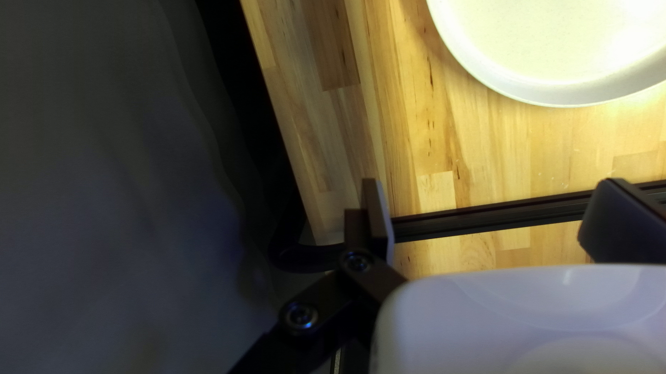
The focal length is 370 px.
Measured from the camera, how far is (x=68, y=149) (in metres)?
0.265

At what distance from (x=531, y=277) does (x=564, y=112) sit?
304 mm

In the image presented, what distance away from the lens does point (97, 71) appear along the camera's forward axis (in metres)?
0.293

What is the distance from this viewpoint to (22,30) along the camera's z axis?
0.802 feet

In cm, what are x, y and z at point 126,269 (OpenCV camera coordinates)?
(-16.6, 6.0, 29.9)

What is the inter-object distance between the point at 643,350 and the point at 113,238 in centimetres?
31.9

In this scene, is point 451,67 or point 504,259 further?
point 504,259

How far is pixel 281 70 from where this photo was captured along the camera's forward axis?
0.329 metres

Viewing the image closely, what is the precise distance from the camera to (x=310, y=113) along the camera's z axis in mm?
345

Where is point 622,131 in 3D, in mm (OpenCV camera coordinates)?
(253, -56, 324)

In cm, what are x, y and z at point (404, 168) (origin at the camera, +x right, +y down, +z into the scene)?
(7.1, -2.6, 36.2)

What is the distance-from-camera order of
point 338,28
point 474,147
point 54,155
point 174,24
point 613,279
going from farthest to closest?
point 174,24 → point 474,147 → point 338,28 → point 54,155 → point 613,279

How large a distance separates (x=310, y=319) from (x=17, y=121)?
0.835 ft

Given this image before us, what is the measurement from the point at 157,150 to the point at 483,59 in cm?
29.7

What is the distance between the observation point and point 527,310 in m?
0.071

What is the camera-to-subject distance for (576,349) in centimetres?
6.4

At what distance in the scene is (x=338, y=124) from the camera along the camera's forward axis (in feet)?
1.140

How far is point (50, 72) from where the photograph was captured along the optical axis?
0.259 m

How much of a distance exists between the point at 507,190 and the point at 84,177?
0.364m

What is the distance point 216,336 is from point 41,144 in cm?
24.5

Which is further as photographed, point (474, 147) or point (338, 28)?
point (474, 147)

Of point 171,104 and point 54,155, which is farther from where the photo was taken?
point 171,104

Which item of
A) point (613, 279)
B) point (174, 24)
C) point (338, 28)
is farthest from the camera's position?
point (174, 24)
